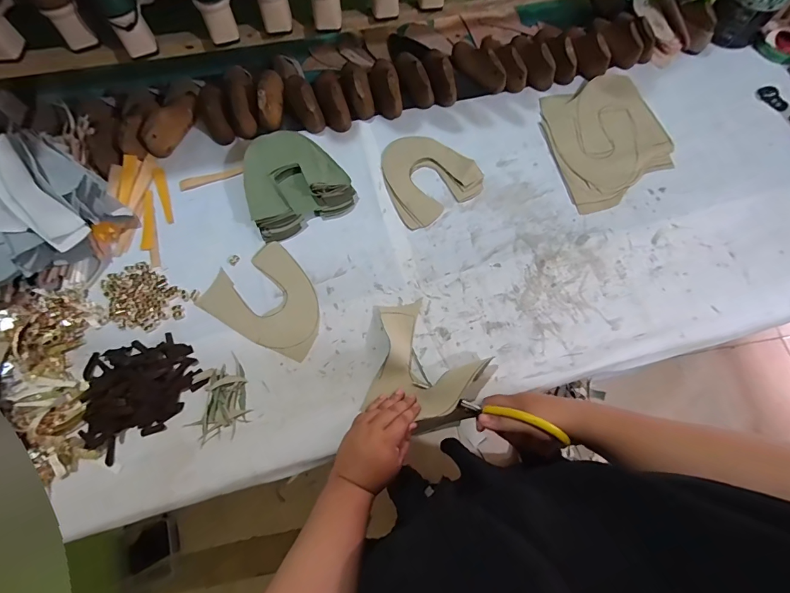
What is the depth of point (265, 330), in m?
0.612
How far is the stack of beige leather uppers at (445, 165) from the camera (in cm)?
69.1
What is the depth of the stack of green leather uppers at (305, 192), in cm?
66.0
